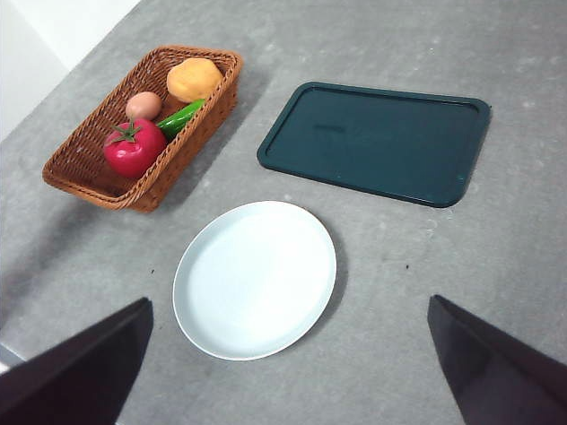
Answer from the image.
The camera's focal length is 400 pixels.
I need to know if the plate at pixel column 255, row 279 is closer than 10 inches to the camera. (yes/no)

No.

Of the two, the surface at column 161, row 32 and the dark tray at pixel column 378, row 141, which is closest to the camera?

The dark tray at pixel column 378, row 141.

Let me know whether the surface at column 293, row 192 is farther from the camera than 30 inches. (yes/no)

No.

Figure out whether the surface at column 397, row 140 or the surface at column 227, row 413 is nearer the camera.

The surface at column 227, row 413.

